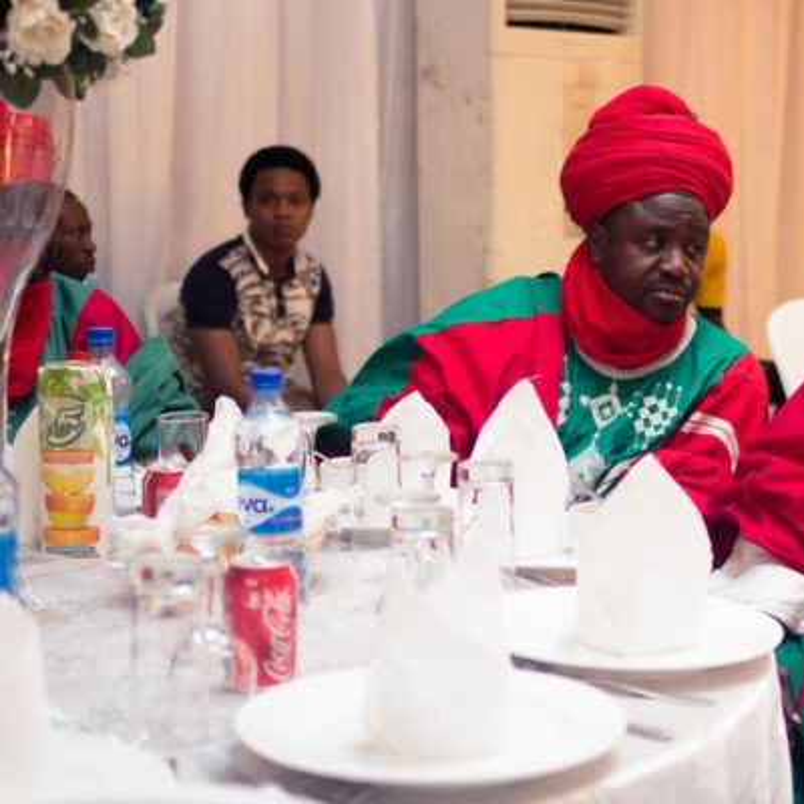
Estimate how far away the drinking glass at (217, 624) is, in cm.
139.7
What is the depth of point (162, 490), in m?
2.027
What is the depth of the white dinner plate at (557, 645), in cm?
165.2
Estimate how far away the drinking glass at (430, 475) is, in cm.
209.2
